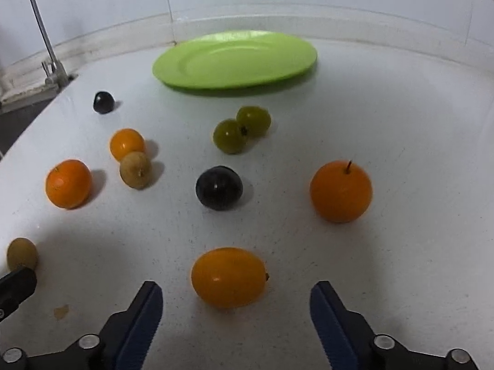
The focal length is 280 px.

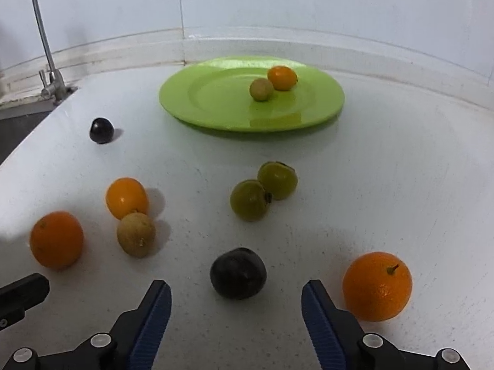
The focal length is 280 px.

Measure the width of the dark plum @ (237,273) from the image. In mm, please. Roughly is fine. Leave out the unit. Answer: 30
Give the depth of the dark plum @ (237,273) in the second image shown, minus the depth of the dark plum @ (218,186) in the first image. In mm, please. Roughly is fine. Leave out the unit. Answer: -32
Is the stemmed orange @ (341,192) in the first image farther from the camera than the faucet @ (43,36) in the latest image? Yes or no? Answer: no
